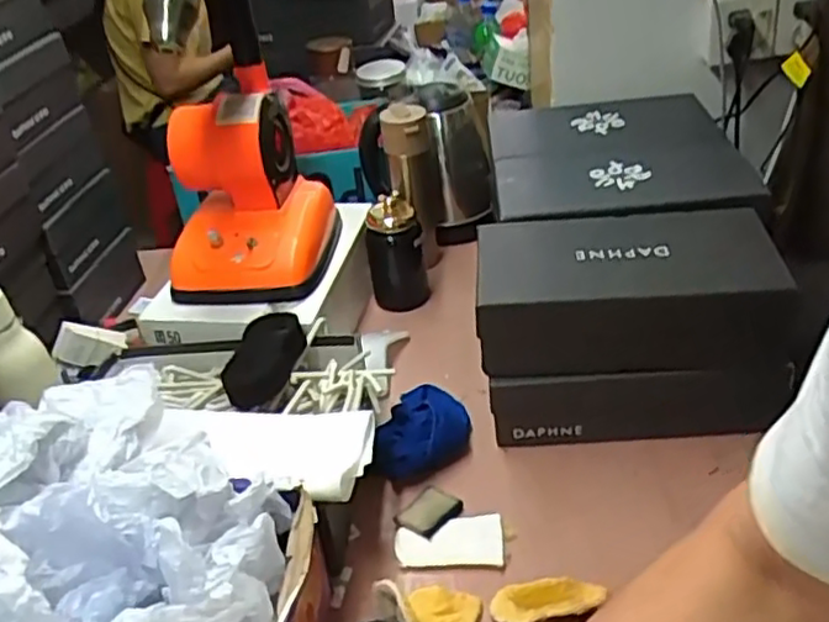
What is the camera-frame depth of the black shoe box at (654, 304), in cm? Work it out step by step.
Opposite edges: (476, 302), (795, 284)
Actual span parallel to the image plane ≈ 33.4 cm
Span in pixels = sqrt((795 - 476)^2 + (302 - 284)^2) = 320 px
Focal length ≈ 770 px
Distance from the camera = focal length * actual span / span in pixels = 770 * 33.4 / 320 = 80.4 cm
